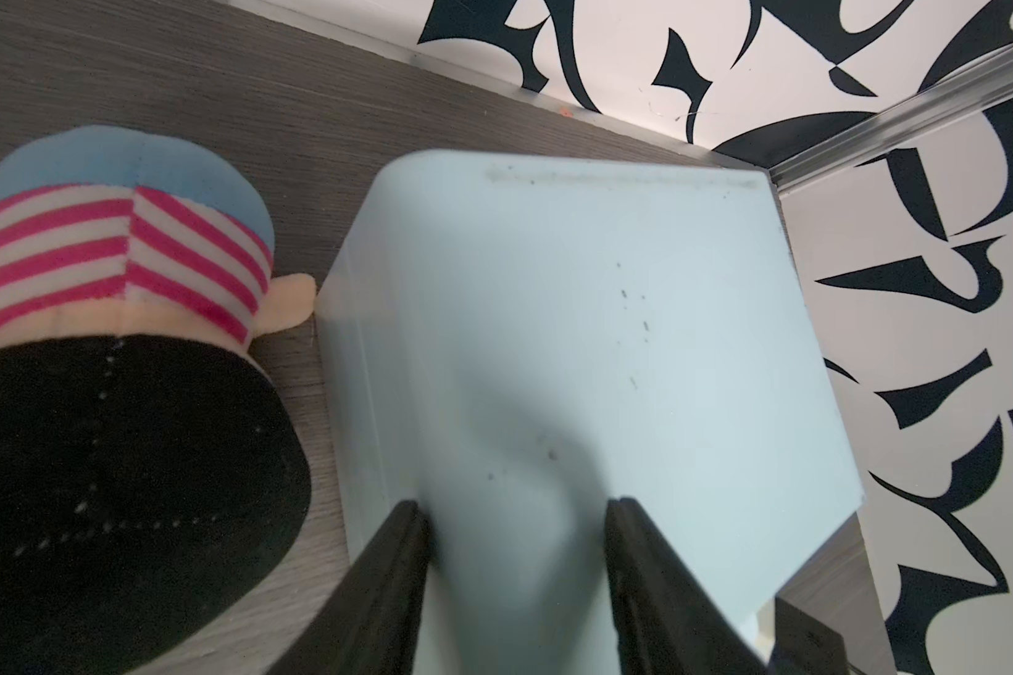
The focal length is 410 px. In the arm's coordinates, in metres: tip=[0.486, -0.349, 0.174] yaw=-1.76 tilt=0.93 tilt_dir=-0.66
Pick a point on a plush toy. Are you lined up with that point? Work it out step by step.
Plush toy: pixel (109, 470)
Spot straight below the gripper: (507, 525)
Gap right in the picture ≈ -0.082 m
Gap up in the picture ≈ 0.011 m
Picture right, in the arm's axes = (cos(yaw), sin(yaw)) = (cos(-1.76), sin(-1.76)) = (-0.188, -0.982)
Picture up, in the arm's axes = (-sin(yaw), cos(yaw)) = (0.982, -0.188)
Move = gap right · picture right + gap up · picture up = -0.082 · (-0.188, -0.982) + 0.011 · (0.982, -0.188) = (0.026, 0.078) m
New position = tip + move = (0.486, -0.349) + (0.026, 0.078) = (0.512, -0.271) m
Length of the move = √(0.026² + 0.078²) = 0.082 m
Lined up (within 0.02 m)? 0.082 ≥ 0.02, so no
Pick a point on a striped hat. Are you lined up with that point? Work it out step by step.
Striped hat: pixel (117, 213)
Spot straight below the gripper: (507, 525)
Gap right in the picture ≈ -0.102 m
Gap up in the picture ≈ 0.084 m
Picture right, in the arm's axes = (cos(yaw), sin(yaw)) = (cos(-1.76), sin(-1.76)) = (-0.188, -0.982)
Picture up, in the arm's axes = (-sin(yaw), cos(yaw)) = (0.982, -0.188)
Move = gap right · picture right + gap up · picture up = -0.102 · (-0.188, -0.982) + 0.084 · (0.982, -0.188) = (0.102, 0.084) m
New position = tip + move = (0.486, -0.349) + (0.102, 0.084) = (0.588, -0.265) m
Length of the move = √(0.102² + 0.084²) = 0.132 m
Lined up (within 0.02 m)? 0.132 ≥ 0.02, so no
